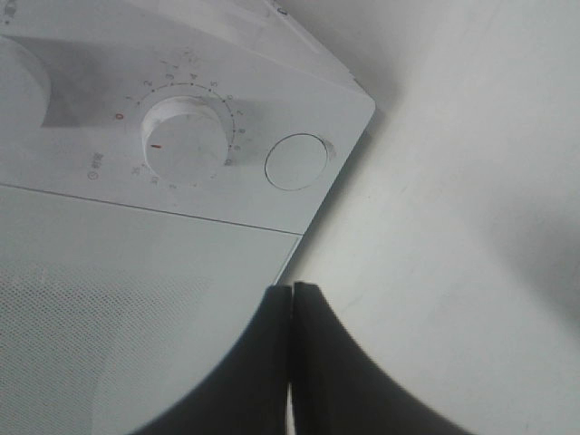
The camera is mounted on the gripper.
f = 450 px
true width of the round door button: 3.4 cm.
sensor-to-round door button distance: 23.8 cm.
